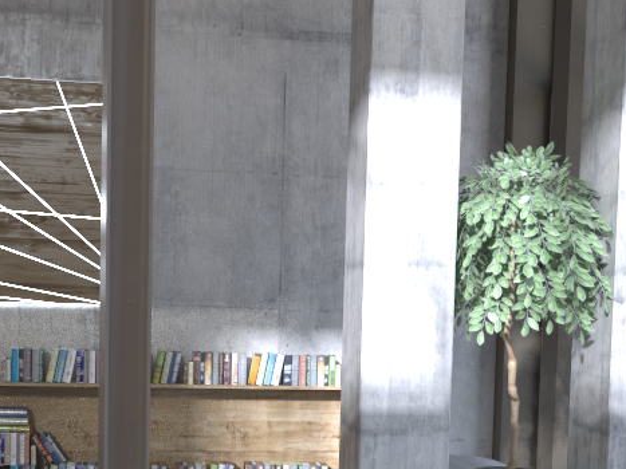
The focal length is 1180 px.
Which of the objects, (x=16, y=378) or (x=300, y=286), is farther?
(x=300, y=286)

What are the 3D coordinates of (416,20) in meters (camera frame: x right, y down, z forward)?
(0.44, -0.90, 5.13)

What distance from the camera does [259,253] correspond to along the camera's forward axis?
8.42 meters

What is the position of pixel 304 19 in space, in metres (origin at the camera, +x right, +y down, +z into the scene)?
(-0.05, -1.50, 8.52)

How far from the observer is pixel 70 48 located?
27.2 ft

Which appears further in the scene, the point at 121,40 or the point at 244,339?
the point at 244,339

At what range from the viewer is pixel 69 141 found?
823 cm

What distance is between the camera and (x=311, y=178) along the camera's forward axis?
334 inches

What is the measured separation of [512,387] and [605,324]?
1.67 feet

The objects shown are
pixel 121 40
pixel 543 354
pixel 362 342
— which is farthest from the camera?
pixel 543 354

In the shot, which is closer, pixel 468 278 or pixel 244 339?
pixel 468 278

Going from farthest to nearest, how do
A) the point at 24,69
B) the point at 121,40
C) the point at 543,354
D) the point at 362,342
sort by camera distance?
the point at 24,69 > the point at 543,354 > the point at 362,342 > the point at 121,40

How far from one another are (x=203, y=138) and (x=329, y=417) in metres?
2.17

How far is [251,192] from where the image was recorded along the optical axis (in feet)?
27.6

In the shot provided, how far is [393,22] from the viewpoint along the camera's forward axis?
5.12 m

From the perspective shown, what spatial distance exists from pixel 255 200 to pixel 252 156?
31 cm

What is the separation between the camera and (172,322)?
831 cm

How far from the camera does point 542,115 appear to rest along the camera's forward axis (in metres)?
8.57

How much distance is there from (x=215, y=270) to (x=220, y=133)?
37.7 inches

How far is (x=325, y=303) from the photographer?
8.48 metres

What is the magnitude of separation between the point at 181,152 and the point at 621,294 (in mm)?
3973

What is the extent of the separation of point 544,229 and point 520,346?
340cm

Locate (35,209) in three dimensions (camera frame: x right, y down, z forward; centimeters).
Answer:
(-189, -16, 817)
